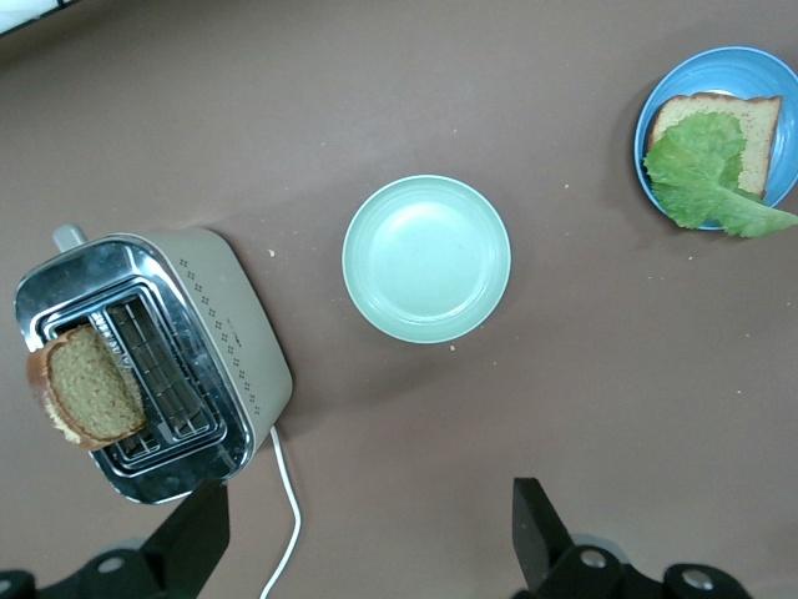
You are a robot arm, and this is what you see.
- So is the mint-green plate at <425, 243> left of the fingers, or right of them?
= right
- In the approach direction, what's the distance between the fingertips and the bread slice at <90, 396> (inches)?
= 9.8
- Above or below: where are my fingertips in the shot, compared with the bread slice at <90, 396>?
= below
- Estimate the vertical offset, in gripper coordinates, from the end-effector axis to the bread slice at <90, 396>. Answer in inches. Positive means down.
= +1.6
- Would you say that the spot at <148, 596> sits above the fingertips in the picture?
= no
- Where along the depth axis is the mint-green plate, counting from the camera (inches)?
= 23.0
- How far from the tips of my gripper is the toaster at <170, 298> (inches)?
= 13.0
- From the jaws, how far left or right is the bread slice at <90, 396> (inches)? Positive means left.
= +10.3
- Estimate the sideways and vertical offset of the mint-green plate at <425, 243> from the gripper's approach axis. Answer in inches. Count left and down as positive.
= -1.4, -3.9
